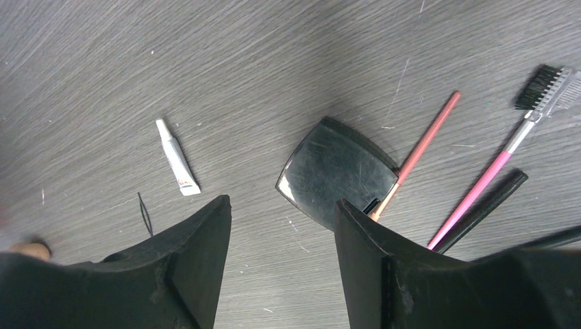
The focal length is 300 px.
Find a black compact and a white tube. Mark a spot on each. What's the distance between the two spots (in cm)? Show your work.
Black compact: at (340, 168), depth ~ 19.3 cm
White tube: at (180, 168), depth ~ 25.4 cm
Offset across the image ~ 12.6 cm
Depth offset = 25.4 - 19.3 = 6.1 cm
Straight-line distance = sqrt(offset across the image**2 + depth offset**2) = sqrt(12.6**2 + 6.1**2) = 14.0 cm
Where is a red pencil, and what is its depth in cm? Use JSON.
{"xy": [418, 151], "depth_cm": 18.9}
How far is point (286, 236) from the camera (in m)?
0.26
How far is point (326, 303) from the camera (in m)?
0.27
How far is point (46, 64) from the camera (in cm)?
26.5
